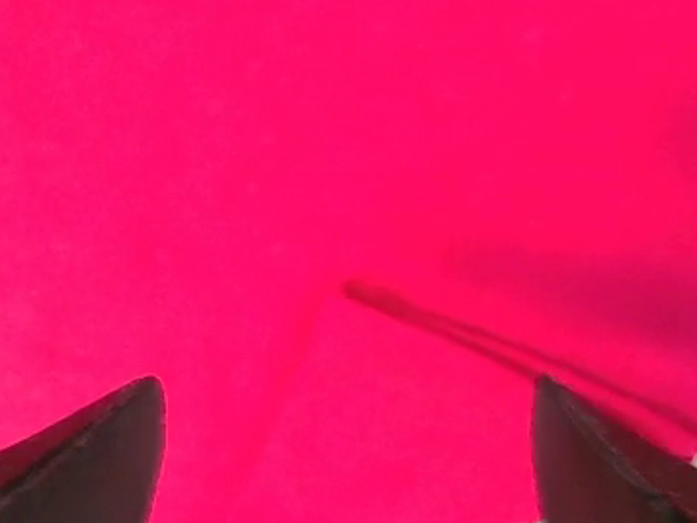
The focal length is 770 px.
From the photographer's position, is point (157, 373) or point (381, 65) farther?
point (157, 373)

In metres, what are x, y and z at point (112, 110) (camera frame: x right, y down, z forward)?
(-0.062, -0.039, 0.205)

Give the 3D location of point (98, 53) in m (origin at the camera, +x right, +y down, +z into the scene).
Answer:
(-0.064, -0.053, 0.201)

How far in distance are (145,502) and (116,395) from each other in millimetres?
22

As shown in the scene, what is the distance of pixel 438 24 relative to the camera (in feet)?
0.627

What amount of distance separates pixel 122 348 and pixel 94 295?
1.8 centimetres

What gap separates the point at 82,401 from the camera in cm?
23.6

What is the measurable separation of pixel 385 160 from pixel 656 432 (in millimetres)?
114

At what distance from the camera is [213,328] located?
22.3cm

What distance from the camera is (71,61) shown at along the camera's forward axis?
202 mm

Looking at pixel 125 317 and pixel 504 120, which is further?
pixel 125 317

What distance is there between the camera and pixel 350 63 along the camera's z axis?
0.196m

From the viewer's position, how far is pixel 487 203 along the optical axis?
205 mm

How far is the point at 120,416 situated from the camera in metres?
0.124

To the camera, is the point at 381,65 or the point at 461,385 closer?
the point at 381,65

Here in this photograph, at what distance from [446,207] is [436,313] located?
0.100 feet

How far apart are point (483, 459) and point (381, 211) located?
3.27 inches

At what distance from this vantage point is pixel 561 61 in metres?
0.192

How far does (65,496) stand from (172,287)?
12.1 centimetres

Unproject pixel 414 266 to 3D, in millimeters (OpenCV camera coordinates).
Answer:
(18, 2, 212)

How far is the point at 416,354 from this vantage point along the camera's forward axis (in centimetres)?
22.0
